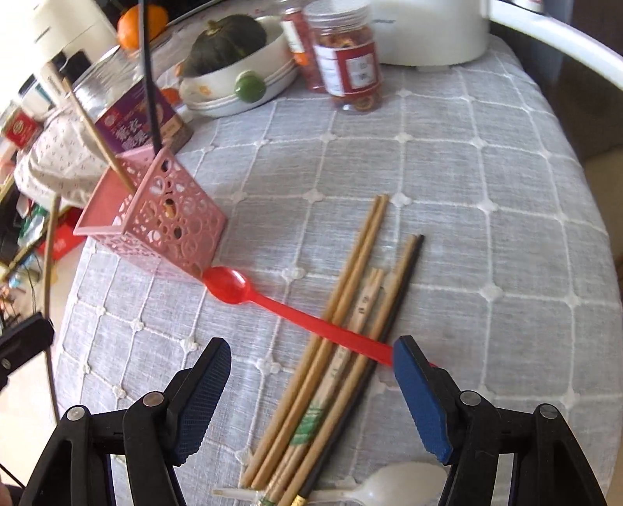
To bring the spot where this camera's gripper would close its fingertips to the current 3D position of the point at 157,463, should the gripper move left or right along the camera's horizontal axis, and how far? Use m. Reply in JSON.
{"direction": "left", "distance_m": 0.038}

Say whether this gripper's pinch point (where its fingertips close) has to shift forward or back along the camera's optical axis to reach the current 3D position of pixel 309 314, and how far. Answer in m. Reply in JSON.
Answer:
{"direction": "forward", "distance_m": 0.069}

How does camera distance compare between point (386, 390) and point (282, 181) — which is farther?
point (282, 181)

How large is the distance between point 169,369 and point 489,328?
247 millimetres

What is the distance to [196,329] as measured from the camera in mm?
216

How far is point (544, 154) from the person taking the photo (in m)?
0.19

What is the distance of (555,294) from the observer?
150mm

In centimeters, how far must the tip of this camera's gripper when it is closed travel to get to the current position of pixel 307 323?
6.3

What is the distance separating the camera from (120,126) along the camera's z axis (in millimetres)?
243

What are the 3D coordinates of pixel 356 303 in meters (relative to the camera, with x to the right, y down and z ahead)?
(0.030, 0.028, 0.191)

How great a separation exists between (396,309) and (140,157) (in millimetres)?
221

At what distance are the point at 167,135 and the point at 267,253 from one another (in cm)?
22.1

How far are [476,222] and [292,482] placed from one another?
225mm

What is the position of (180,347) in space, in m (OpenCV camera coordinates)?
(-0.110, 0.071, 0.213)

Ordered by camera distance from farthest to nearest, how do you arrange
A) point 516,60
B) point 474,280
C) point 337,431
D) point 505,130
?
point 516,60, point 505,130, point 474,280, point 337,431

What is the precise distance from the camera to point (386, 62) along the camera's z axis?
0.892 ft

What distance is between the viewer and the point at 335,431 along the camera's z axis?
15.4 cm

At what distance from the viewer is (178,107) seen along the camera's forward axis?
375mm

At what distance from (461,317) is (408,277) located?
0.05m

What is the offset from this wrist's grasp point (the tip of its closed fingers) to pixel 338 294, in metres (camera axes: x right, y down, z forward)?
(0.017, -0.014, 0.066)

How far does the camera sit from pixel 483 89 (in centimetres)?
24.1

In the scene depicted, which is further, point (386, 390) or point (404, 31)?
point (404, 31)

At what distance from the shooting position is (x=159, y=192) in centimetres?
17.1

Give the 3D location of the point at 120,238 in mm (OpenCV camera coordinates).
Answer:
(-133, -16, 165)

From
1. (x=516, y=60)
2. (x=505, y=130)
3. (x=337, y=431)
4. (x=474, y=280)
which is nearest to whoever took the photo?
(x=337, y=431)

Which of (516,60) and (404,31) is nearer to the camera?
(404,31)

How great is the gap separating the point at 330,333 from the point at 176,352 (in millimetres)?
132
